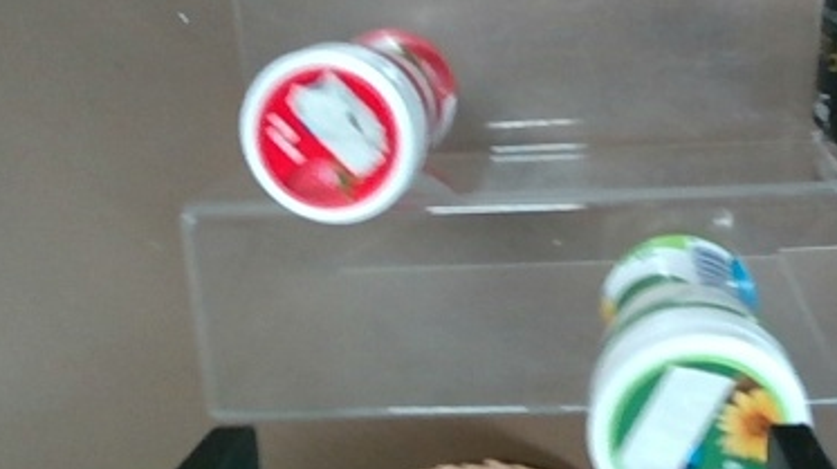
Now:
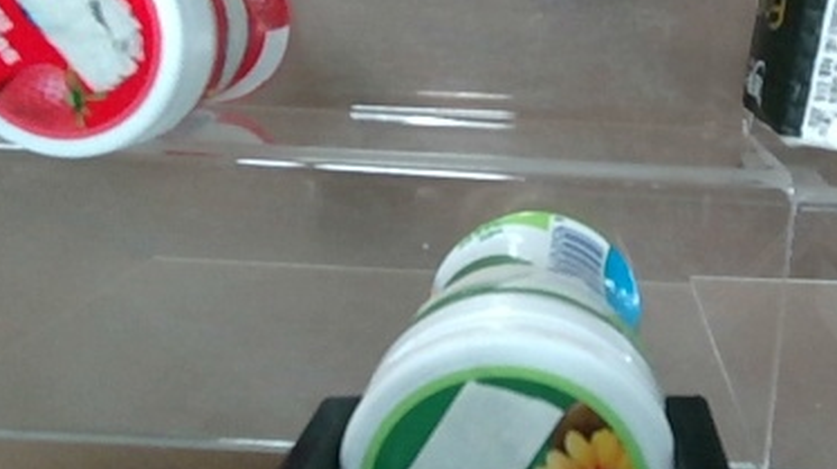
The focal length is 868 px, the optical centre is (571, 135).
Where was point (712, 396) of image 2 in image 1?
[810, 351]
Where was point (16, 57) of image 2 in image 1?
[301, 157]
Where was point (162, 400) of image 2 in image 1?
[404, 383]
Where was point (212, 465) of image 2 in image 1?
[400, 431]
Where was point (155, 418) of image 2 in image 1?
[400, 397]
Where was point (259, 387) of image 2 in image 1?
[472, 369]
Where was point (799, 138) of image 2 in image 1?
out of view
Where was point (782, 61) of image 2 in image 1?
out of view
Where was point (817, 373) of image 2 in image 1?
out of view
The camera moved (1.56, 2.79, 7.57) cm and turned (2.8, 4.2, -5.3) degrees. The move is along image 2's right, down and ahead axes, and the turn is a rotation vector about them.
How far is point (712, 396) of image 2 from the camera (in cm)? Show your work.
Match in image 1: (810, 351)
Lens distortion: small
Corrected for the turn = (810, 351) rotated by (-2.8, -4.2, 5.3) degrees = (723, 411)
Shift in y = 411 - 396 = 15 px
Pixels from centre = 411 - 135 = 276 px
Depth = (focal length * move down - pixels from centre * move ahead) / shift = (868 * 2.79 - 276 * 7.57) / 15 = (2421.72 - 2089.32) / 15 = 332.4 / 15 = 22.2 cm
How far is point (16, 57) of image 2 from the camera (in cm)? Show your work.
Match in image 1: (301, 157)
Lens distortion: small
Corrected for the turn = (301, 157) rotated by (-2.8, -4.2, 5.3) degrees = (226, 172)
Shift in x = 226 - 16 = 210 px
Pixels from centre = 226 - 571 = -345 px
Depth = (focal length * move right - pixels from centre * move ahead) / shift = (868 * 1.56 - (-345) * 7.57) / 210 = (1354.08 - (-2611.65)) / 210 = 3965.73 / 210 = 18.9 cm
